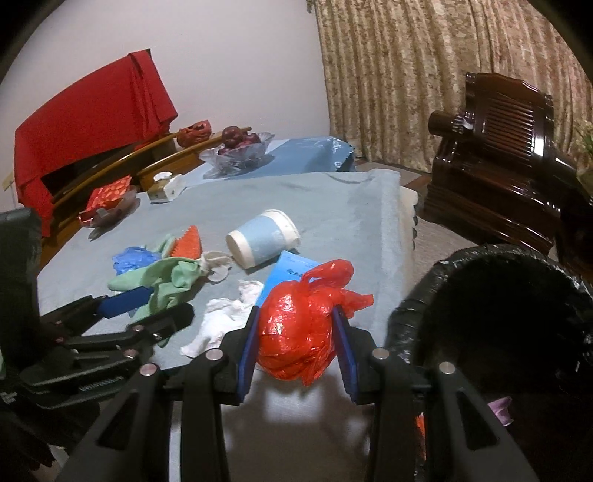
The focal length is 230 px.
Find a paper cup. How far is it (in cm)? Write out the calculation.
Pixel: (270, 233)
Edges: (252, 219), (272, 257)
Span in pixels = sqrt((272 - 252)**2 + (257 - 219)**2) = 43 px
Real span ~ 5.5 cm
Distance = focal length * real span / span in pixels = 230 * 5.5 / 43 = 29.4 cm
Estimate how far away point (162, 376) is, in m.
0.064
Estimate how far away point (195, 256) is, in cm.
29.6
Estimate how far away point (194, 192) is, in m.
0.586
